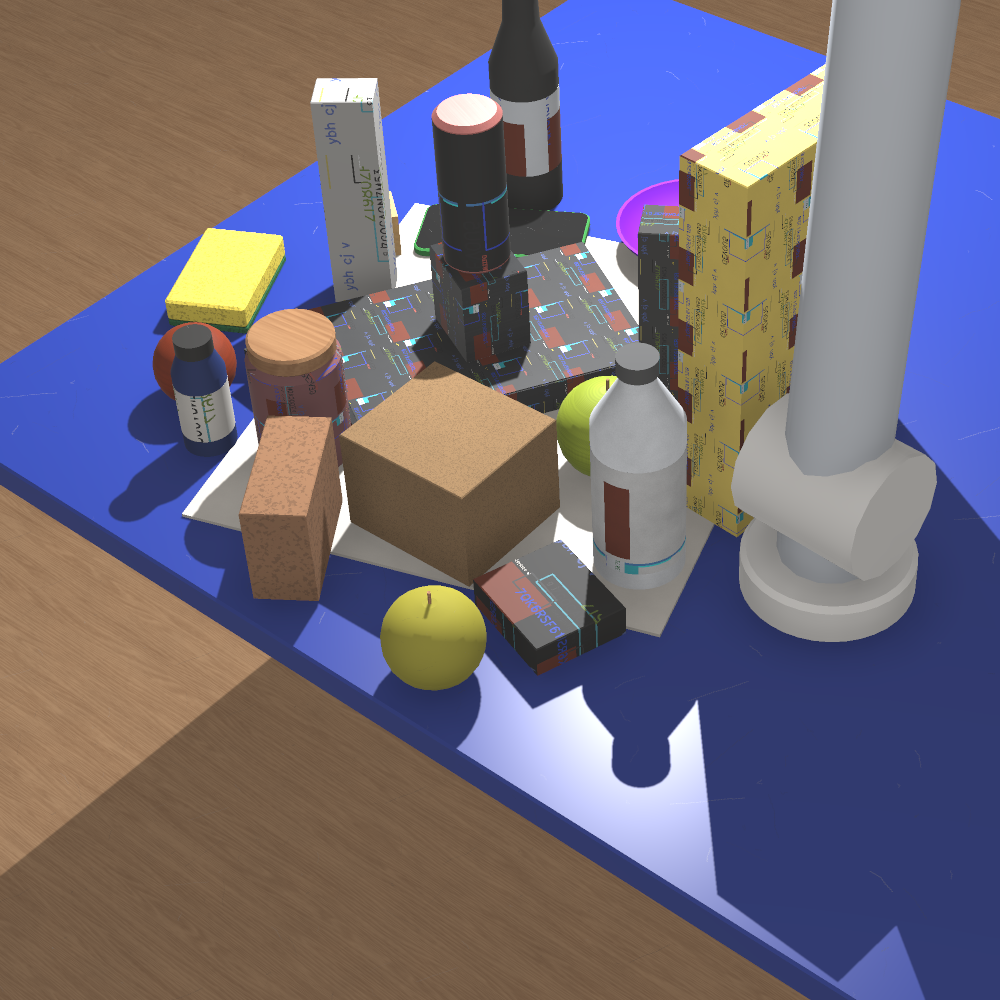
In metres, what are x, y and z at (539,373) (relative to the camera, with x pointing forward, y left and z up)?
(1.680, -0.031, 0.100)

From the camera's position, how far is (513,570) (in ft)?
4.98

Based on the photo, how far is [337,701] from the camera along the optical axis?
8.199 ft

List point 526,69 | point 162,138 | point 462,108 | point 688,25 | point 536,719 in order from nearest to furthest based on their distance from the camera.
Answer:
1. point 536,719
2. point 462,108
3. point 526,69
4. point 688,25
5. point 162,138

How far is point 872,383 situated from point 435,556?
35.7 cm

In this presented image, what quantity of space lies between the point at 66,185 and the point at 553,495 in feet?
6.42

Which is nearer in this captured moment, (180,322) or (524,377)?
(524,377)

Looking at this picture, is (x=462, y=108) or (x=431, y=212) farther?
(x=431, y=212)

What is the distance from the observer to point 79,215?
3279mm

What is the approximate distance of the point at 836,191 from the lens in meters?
1.30

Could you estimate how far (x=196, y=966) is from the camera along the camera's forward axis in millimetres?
2230

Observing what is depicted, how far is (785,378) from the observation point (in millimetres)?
1514

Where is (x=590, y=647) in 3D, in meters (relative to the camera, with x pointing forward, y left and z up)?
(1.491, -0.063, -0.103)

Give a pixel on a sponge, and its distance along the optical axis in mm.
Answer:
[226,279], 1803 mm

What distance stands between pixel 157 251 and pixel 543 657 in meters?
1.87

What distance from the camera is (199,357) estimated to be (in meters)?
1.61

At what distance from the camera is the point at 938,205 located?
6.155ft

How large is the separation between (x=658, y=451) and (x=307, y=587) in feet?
0.91
